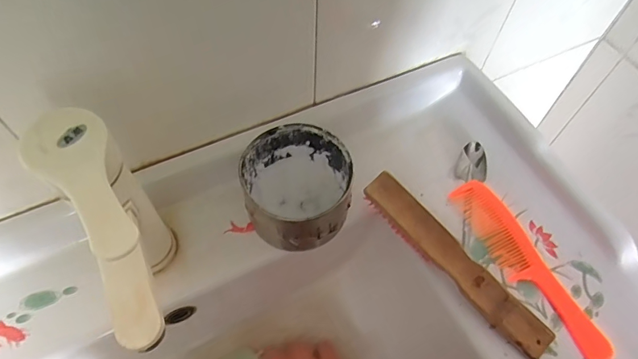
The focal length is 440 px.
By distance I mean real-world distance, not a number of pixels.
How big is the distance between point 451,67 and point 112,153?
14.82 inches

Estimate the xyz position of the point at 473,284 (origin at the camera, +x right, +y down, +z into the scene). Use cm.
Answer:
(14.2, 9.7, 40.3)

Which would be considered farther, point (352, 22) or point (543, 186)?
point (352, 22)

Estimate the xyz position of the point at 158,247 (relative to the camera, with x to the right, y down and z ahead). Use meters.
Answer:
(-0.143, 0.060, 0.391)

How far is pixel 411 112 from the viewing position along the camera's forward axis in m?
0.503

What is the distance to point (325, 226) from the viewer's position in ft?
1.295

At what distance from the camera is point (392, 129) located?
0.495 meters

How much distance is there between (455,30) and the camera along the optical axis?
1.576 feet

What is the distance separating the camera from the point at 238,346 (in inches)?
18.73

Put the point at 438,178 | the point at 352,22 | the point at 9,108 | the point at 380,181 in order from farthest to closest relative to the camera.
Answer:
the point at 352,22 > the point at 438,178 > the point at 380,181 > the point at 9,108

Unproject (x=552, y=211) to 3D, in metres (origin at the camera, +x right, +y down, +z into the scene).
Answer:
(0.236, 0.032, 0.443)

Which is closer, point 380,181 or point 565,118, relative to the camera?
point 380,181

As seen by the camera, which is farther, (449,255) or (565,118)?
(565,118)

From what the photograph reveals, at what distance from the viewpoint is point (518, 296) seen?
41.5 centimetres

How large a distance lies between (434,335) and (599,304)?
15.2 cm

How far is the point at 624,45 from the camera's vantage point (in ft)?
2.025

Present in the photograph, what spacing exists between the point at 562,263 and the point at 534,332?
0.082 m

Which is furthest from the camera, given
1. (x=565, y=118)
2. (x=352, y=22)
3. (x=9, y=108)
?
(x=565, y=118)

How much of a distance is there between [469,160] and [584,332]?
0.190 metres

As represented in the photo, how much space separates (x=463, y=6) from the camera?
46.0cm

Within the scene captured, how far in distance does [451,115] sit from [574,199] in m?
0.154

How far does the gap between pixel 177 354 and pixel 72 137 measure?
0.298m

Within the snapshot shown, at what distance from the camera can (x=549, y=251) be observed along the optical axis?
43.4 cm
